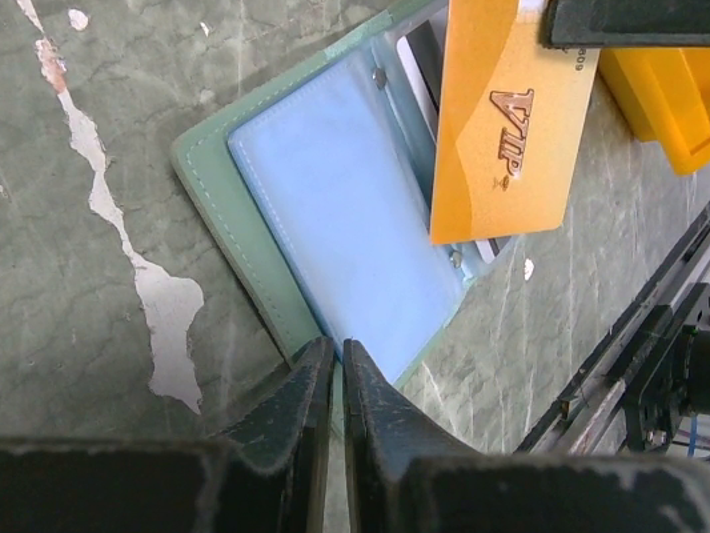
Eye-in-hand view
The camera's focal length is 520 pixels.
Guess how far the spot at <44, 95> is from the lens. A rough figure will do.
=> About 11 centimetres from the camera.
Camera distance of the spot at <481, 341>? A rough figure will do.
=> Around 22 centimetres.
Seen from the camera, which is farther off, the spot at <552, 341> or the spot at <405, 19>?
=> The spot at <552, 341>.
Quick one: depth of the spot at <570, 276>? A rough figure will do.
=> That's 28 centimetres.
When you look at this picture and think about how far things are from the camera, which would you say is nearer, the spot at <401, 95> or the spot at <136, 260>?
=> The spot at <136, 260> is closer.
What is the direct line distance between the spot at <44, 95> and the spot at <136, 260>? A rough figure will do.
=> Roughly 4 centimetres.
